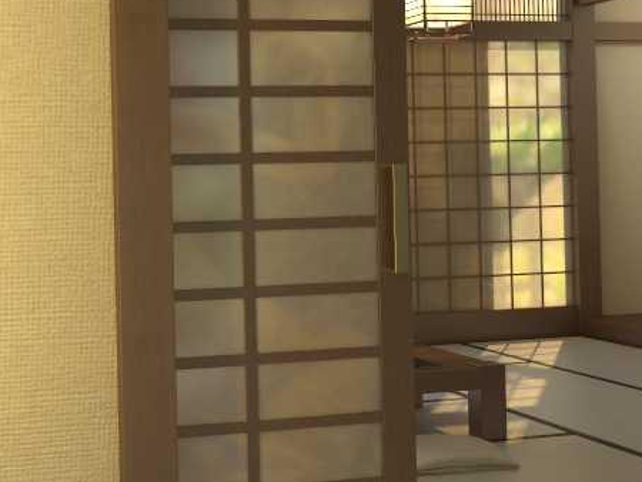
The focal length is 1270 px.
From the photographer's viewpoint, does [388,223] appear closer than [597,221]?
Yes

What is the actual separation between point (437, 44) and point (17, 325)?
6738mm

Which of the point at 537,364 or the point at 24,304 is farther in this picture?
the point at 537,364

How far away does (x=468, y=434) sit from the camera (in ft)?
20.4

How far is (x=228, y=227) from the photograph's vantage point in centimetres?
339

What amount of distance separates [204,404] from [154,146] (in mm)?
728

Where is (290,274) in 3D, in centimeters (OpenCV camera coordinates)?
(-8, 9, 346)

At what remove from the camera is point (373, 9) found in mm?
3509

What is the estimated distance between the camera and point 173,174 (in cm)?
333

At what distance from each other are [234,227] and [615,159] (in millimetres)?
7048

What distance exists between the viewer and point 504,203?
9651 mm

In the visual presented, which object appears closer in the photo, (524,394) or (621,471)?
(621,471)

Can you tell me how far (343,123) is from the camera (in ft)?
11.5

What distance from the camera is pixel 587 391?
7.39m

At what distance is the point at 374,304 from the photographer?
356cm

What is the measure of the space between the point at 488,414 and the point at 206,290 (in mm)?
2979

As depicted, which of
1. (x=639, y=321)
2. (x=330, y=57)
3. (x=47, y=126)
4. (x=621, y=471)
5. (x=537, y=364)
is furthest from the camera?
(x=639, y=321)

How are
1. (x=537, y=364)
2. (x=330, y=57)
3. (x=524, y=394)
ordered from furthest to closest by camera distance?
(x=537, y=364) → (x=524, y=394) → (x=330, y=57)

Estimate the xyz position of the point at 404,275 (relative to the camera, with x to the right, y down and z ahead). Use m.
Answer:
(0.23, 0.10, 3.58)

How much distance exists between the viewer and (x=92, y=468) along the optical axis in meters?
3.15

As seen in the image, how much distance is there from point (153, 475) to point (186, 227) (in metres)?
0.65

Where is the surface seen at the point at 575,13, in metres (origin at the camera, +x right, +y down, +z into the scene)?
(1.91, -1.72, 9.71)

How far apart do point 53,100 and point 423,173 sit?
21.3 feet
